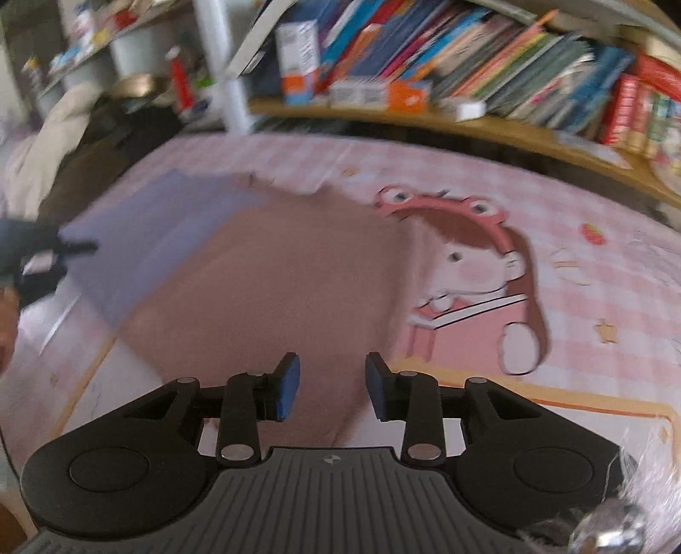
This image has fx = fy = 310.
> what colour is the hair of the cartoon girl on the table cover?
brown
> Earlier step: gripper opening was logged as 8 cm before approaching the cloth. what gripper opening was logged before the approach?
8 cm
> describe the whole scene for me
A pinkish-brown piece of fabric with a lilac section is spread on a table with a pink checked cover printed with a cartoon girl. A black gripper is in the foreground, and another dark gripper-like tool is at the left edge near a hand. Behind the table is a wooden shelf full of books, with some blurry clutter at the upper left.
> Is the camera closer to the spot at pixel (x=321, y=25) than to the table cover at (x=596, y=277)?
No.
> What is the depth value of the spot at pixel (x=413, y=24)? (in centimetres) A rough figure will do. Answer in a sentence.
The depth of the spot at pixel (x=413, y=24) is 34 cm.
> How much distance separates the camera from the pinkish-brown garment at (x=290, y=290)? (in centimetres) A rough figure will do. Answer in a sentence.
From where the picture was taken, the pinkish-brown garment at (x=290, y=290) is about 24 cm away.
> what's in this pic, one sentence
A black two-jaw gripper facing a pinkish-brown and lilac cloth item on a pink checked table cover, with a shelf of books behind.
